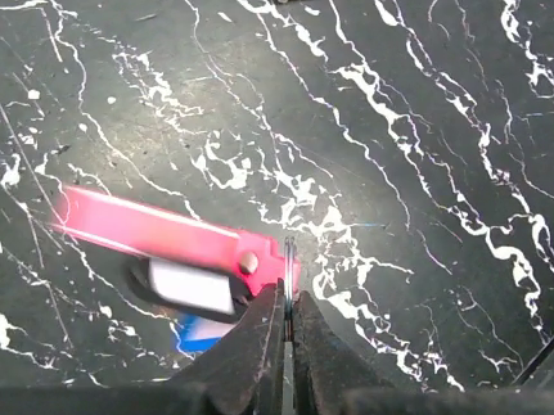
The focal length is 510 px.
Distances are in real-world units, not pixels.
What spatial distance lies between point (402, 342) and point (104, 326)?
24.1 centimetres

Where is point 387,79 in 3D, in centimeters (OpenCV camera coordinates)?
(9.1, -10.5, 41.5)

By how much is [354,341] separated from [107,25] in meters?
0.301

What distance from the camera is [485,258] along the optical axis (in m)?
0.447

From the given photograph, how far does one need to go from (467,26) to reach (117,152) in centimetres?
31.0

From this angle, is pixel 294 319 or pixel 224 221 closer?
pixel 294 319

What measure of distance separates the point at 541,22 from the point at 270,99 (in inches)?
10.77

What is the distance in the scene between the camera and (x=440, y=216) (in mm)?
432

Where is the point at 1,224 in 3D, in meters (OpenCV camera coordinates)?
(-0.181, 0.011, 0.335)

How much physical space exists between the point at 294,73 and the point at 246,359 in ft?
1.087

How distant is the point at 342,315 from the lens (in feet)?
1.337

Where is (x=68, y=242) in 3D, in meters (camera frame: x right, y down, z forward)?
(-0.142, 0.024, 0.347)

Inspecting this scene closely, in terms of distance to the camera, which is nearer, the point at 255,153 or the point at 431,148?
the point at 255,153

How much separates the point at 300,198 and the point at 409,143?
0.107 meters

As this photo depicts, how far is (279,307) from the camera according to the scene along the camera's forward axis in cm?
11.8

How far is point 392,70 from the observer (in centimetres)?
41.6

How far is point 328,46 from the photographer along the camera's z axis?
39.9 centimetres

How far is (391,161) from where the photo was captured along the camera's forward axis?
41.7 centimetres

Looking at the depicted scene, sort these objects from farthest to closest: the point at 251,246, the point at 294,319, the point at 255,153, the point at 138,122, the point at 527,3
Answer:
the point at 527,3, the point at 255,153, the point at 138,122, the point at 251,246, the point at 294,319

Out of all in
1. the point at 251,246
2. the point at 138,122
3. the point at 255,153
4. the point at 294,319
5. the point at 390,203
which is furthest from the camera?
the point at 390,203

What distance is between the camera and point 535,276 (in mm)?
465

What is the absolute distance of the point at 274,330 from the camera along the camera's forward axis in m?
0.103
